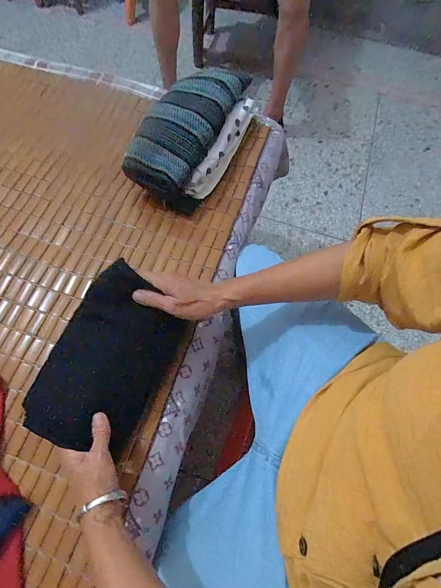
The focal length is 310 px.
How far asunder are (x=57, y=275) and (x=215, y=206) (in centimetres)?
31.4

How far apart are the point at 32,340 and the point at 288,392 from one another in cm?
41.1

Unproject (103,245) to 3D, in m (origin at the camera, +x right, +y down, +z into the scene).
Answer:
(-0.215, -0.088, 0.568)

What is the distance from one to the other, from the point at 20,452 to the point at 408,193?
4.787 ft

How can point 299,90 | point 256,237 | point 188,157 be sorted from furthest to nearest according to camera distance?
1. point 299,90
2. point 256,237
3. point 188,157

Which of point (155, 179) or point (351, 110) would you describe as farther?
point (351, 110)

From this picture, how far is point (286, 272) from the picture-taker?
0.399 meters

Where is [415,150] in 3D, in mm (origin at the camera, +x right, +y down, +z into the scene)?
(834, -615, 1408)

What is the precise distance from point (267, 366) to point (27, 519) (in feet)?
1.250

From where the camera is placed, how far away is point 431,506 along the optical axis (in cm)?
18.9

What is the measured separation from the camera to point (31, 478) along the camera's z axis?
40.8 centimetres

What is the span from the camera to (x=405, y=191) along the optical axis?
4.166 feet

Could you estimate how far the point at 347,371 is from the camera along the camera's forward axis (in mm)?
373

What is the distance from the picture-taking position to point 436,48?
177.2cm

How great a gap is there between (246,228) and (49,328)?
15.34 inches

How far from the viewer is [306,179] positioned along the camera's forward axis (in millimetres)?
1266

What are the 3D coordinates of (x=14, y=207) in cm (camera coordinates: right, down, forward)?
(-39.6, -16.6, 59.3)

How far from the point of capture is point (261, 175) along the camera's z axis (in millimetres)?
652

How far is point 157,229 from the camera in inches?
23.07

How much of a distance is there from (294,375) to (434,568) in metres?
0.266

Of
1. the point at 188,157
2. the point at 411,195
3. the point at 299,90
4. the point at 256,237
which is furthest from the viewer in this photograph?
the point at 299,90

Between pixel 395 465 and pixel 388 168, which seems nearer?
pixel 395 465

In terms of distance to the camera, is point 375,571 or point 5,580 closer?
point 375,571
